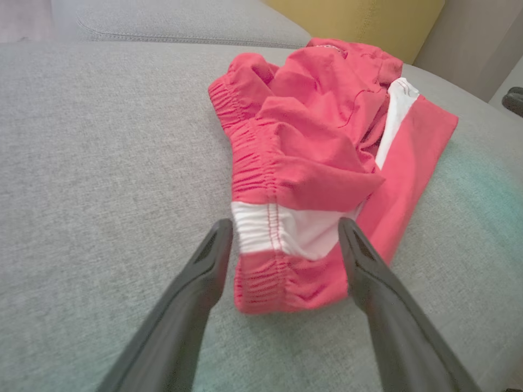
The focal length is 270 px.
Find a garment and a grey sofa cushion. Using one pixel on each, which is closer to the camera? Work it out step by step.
Garment: pixel (291, 108), depth ≈ 16.9 cm
Grey sofa cushion: pixel (227, 22), depth ≈ 54.3 cm
Comparison: 16.9 < 54.3
Answer: garment
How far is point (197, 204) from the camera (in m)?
0.158
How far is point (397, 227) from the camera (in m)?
0.168
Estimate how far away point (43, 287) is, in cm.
10.9
